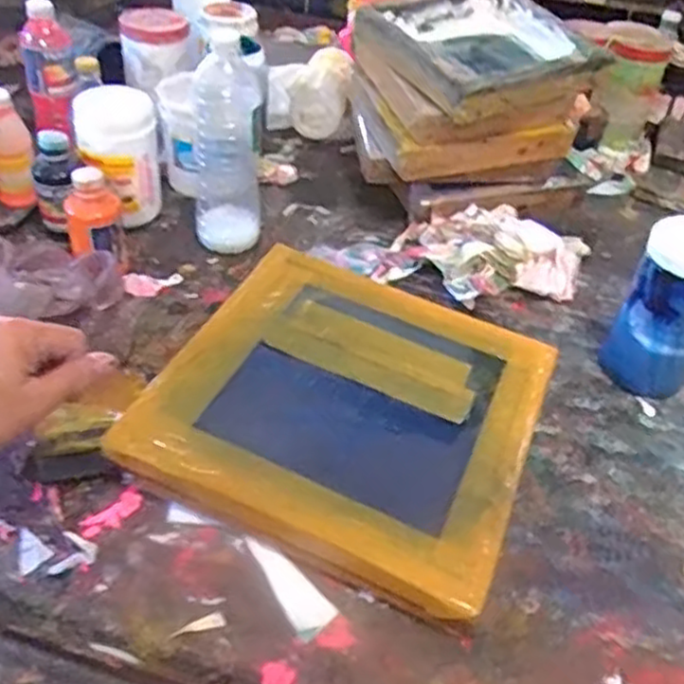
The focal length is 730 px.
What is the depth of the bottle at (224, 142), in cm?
86.8
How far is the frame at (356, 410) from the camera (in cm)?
69.8
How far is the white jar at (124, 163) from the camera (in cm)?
90.9
